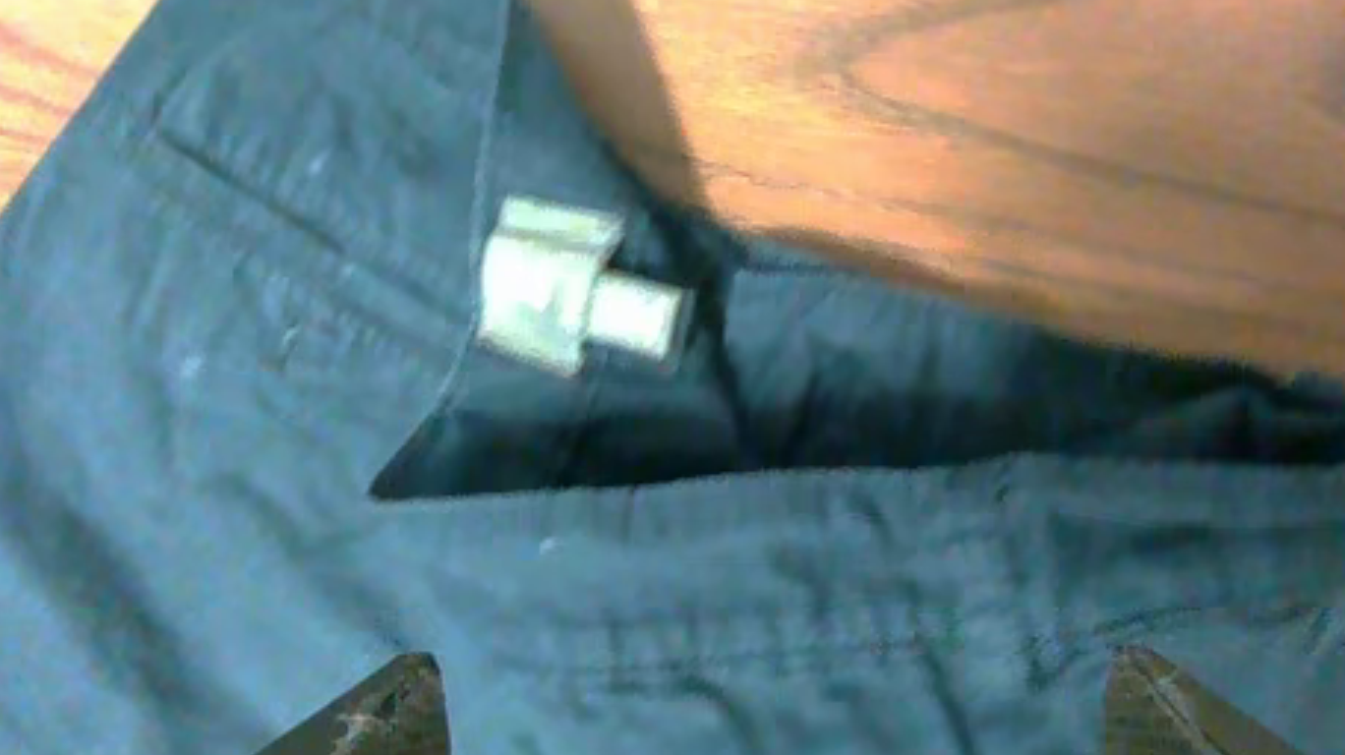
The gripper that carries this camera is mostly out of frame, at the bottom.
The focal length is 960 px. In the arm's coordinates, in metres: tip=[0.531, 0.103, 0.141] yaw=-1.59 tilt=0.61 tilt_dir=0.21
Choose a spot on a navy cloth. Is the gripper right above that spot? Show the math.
Navy cloth: at (771, 570)
Where the gripper would land: (861, 620)
Error right in the picture ≈ -0.021 m
Error up in the picture ≈ 0.012 m
Picture right, in the arm's axes = (cos(yaw), sin(yaw)) = (cos(-1.59), sin(-1.59)) = (-0.019, -1.000)
Picture up, in the arm's axes = (-sin(yaw), cos(yaw)) = (1.000, -0.019)
Move = error right × picture right + error up × picture up = -0.021 × (-0.019, -1.000) + 0.012 × (1.000, -0.019) = (0.012, 0.021) m
Goal = tip + move = (0.531, 0.103) + (0.012, 0.021) = (0.543, 0.124) m
Distance to move = √(0.012² + 0.021²) = 0.024 m
Lined up (within 0.02 m)? 0.024 ≥ 0.02, so no
